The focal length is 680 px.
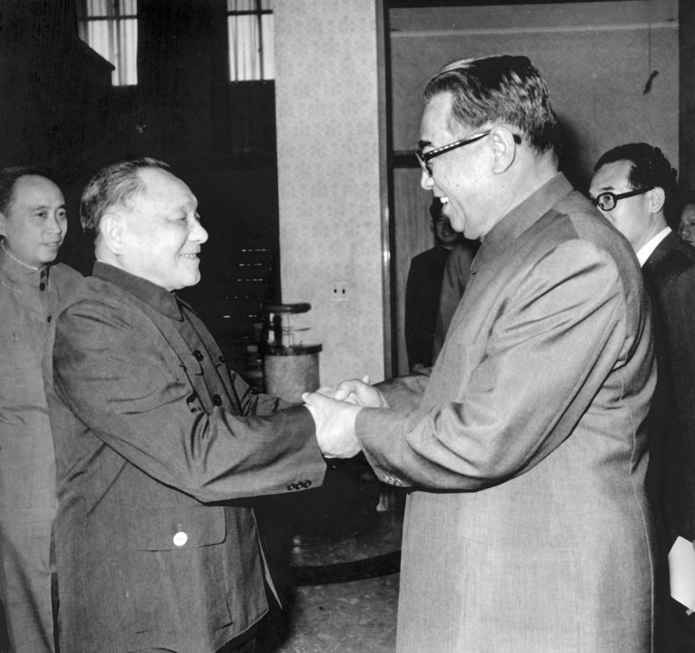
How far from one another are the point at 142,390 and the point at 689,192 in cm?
531

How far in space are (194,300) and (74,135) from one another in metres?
2.13

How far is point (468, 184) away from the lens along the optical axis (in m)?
1.53

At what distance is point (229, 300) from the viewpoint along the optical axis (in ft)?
24.4

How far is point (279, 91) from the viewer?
5363mm

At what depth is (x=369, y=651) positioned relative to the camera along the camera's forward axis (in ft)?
10.5

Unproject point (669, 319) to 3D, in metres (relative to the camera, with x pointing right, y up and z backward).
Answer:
(1.11, 0.02, -2.36)

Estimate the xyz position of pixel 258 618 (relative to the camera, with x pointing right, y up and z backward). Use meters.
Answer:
(-0.23, -0.75, -1.74)

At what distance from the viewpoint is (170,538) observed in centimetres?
159

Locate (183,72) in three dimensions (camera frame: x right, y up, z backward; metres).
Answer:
(-2.51, 3.88, -10.46)

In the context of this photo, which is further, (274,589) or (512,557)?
(274,589)

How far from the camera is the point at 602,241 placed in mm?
1295

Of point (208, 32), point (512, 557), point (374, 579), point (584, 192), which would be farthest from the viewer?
point (208, 32)

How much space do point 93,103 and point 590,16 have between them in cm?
579

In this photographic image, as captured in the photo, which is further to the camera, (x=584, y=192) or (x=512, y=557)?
(x=584, y=192)

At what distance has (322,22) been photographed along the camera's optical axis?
5.32 m

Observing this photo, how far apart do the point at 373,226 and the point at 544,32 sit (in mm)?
3951

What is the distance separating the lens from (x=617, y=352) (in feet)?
4.22

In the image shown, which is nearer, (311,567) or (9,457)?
(9,457)

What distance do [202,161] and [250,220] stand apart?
1759 millimetres

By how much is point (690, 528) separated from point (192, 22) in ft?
33.6

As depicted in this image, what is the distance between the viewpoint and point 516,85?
1.45 meters

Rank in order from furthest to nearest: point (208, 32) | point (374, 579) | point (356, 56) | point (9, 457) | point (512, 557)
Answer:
point (208, 32) > point (356, 56) > point (374, 579) > point (9, 457) > point (512, 557)
